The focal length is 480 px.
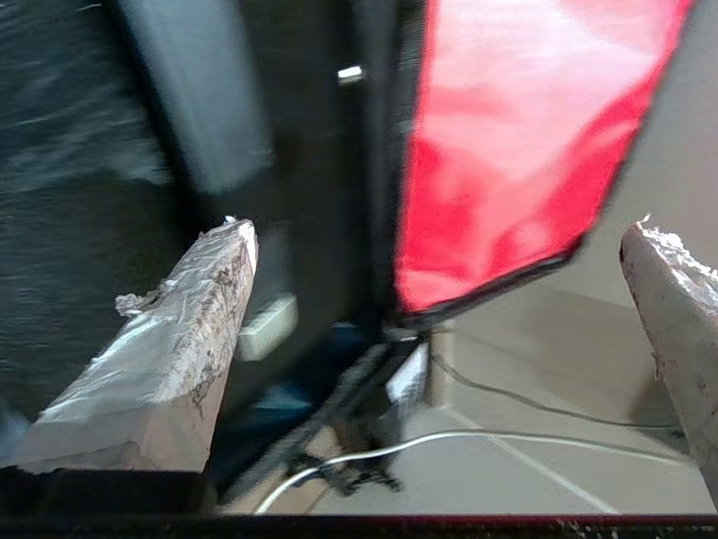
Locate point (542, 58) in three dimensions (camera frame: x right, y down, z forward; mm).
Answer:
(94, -109, 240)

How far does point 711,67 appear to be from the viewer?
282 mm

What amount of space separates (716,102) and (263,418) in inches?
13.29

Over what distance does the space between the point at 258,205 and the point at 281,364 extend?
0.101 metres

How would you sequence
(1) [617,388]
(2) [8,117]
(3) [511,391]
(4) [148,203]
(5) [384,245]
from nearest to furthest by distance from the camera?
(2) [8,117] → (4) [148,203] → (5) [384,245] → (1) [617,388] → (3) [511,391]

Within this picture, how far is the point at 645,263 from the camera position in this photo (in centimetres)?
10.4

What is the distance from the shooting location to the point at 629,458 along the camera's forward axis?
564 mm

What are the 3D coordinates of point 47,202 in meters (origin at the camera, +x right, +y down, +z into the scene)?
(-0.083, -0.018, 0.137)

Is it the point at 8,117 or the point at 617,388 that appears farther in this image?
the point at 617,388

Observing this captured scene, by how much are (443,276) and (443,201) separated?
5.8 centimetres

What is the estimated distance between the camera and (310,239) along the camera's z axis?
0.236m

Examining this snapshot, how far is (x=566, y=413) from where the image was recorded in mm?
594

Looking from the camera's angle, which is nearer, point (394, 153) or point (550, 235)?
point (394, 153)

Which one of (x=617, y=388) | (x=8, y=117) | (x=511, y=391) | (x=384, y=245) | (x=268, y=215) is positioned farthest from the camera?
(x=511, y=391)

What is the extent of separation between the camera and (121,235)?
0.158 metres

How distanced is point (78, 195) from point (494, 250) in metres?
0.244

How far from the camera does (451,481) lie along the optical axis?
73.7cm

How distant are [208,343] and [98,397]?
0.021 m

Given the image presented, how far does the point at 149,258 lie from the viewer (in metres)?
0.170

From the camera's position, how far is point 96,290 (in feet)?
0.529

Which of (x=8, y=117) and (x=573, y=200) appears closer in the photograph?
(x=8, y=117)

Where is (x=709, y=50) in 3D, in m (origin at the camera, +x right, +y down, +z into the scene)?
(0.216, -0.135, 0.277)

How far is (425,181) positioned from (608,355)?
0.343m
